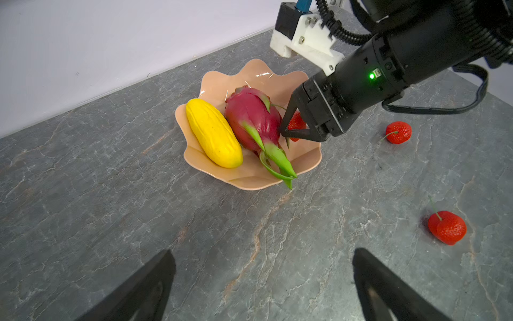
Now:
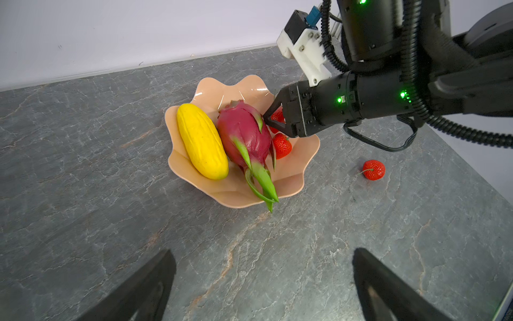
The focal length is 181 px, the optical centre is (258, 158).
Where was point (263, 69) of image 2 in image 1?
[265, 54]
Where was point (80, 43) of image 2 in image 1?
[93, 66]
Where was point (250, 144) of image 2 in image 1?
[260, 126]
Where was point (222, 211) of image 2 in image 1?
[243, 198]
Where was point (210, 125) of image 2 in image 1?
[219, 115]
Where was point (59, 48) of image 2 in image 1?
[77, 74]
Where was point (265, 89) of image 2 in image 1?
[270, 72]
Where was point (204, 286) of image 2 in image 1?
[236, 271]
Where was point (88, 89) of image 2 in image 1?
[106, 107]
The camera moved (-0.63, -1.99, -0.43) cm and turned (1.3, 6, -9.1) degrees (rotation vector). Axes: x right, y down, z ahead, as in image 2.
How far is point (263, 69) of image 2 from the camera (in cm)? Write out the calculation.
Match in image 1: (265, 54)
Lens distortion: small, but non-square pixels can throw off triangulation
Depth by eye ≈ 49.0 cm
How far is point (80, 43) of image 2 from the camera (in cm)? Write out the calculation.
Match in image 1: (93, 66)
Lens distortion: small, but non-square pixels can throw off triangulation
Depth by eye ≈ 36.3 cm
